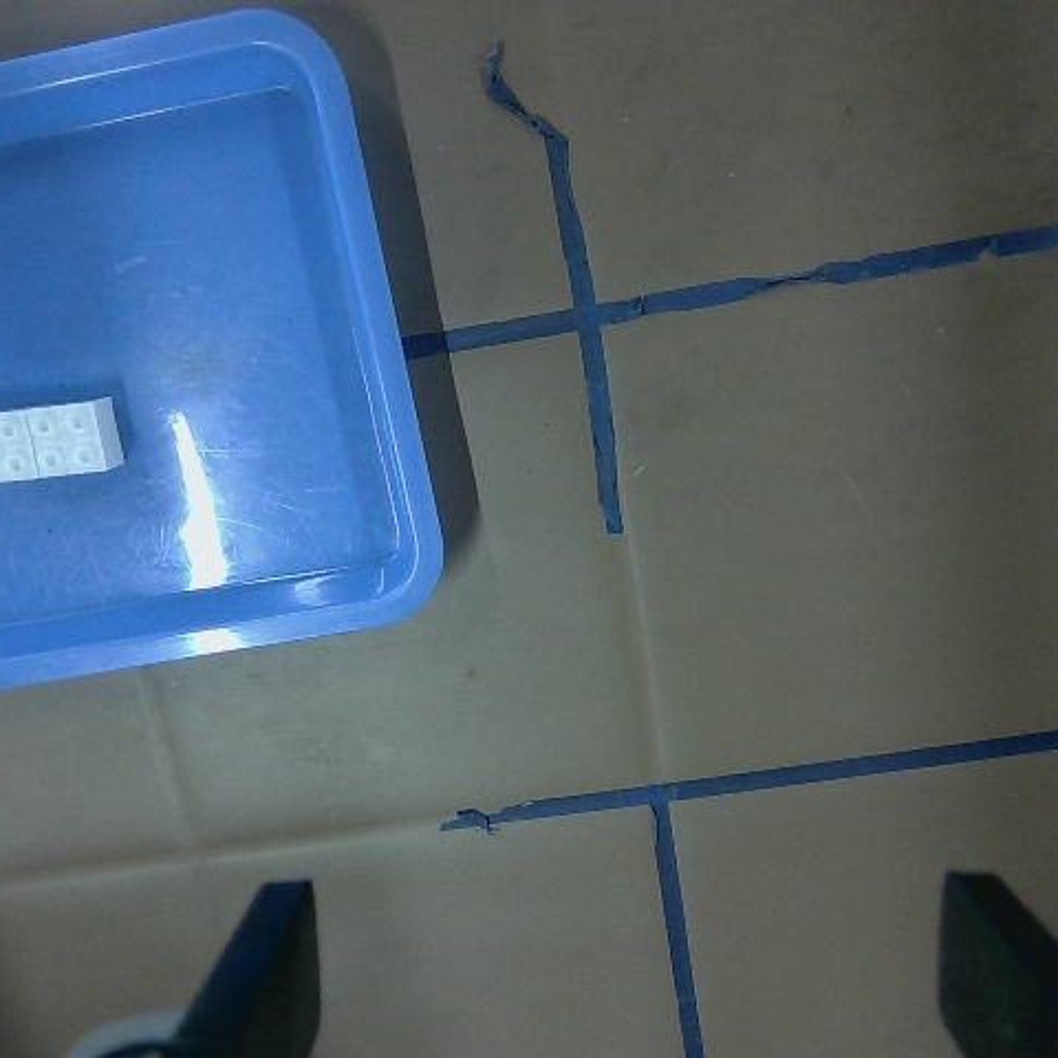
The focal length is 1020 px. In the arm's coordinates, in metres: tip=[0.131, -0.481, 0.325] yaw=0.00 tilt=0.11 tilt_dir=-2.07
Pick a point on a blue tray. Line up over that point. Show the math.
Blue tray: pixel (278, 221)
Where the gripper would land: (609, 524)
Error right in the picture ≈ -0.147 m
Error up in the picture ≈ 0.139 m
Picture right, in the arm's axes = (cos(yaw), sin(yaw)) = (cos(0.00), sin(0.00)) = (1.000, 0.000)
Picture up, in the arm's axes = (-sin(yaw), cos(yaw)) = (0.000, 1.000)
Move = error right × picture right + error up × picture up = -0.147 × (1.000, 0.000) + 0.139 × (0.000, 1.000) = (-0.147, 0.139) m
New position = tip + move = (0.131, -0.481) + (-0.147, 0.139) = (-0.016, -0.342) m
Length of the move = √((-0.147)² + 0.139²) = 0.202 m
Lined up to begin with (within 0.02 m)? 0.202 ≥ 0.02, so no
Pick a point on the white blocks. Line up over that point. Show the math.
White blocks: pixel (40, 441)
Where the gripper would land: (609, 524)
Error right in the picture ≈ -0.258 m
Error up in the picture ≈ 0.044 m
Picture right, in the arm's axes = (cos(yaw), sin(yaw)) = (cos(0.00), sin(0.00)) = (1.000, 0.000)
Picture up, in the arm's axes = (-sin(yaw), cos(yaw)) = (0.000, 1.000)
Move = error right × picture right + error up × picture up = -0.258 × (1.000, 0.000) + 0.044 × (0.000, 1.000) = (-0.258, 0.044) m
New position = tip + move = (0.131, -0.481) + (-0.258, 0.044) = (-0.127, -0.437) m
Length of the move = √((-0.258)² + 0.044²) = 0.262 m
Lined up to begin with (within 0.02 m)? 0.262 ≥ 0.02, so no
